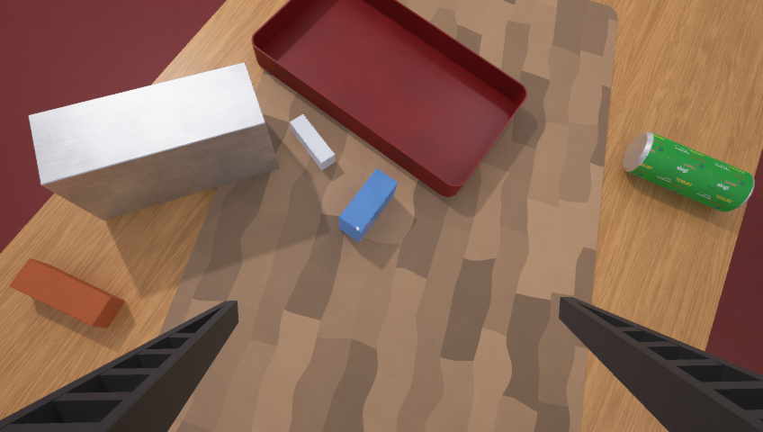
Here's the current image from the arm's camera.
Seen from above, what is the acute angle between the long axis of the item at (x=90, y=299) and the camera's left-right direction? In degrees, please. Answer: 24°
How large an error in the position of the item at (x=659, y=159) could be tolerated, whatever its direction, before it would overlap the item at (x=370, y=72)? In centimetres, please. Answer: 14.8 cm
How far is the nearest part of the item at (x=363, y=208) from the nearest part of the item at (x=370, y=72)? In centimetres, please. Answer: 3.6 cm
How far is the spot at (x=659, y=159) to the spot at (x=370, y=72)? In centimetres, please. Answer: 36.1 cm
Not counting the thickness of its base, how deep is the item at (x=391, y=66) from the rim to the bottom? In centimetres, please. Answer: 3.3 cm
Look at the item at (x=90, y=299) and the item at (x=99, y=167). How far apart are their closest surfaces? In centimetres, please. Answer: 6.3 cm
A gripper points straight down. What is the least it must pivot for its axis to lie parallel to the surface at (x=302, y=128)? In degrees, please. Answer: 89°
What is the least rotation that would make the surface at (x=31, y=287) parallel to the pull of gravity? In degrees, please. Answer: 90°
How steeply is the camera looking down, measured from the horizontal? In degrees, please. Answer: 72°
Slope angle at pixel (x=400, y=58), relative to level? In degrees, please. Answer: 0°
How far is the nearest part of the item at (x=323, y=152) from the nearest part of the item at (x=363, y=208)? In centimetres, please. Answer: 5.1 cm
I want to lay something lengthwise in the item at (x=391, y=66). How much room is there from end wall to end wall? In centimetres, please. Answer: 30.2 cm
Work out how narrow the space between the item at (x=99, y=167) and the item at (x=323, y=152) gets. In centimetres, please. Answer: 2.7 cm
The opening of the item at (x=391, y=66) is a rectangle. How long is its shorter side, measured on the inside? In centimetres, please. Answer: 16.4 cm
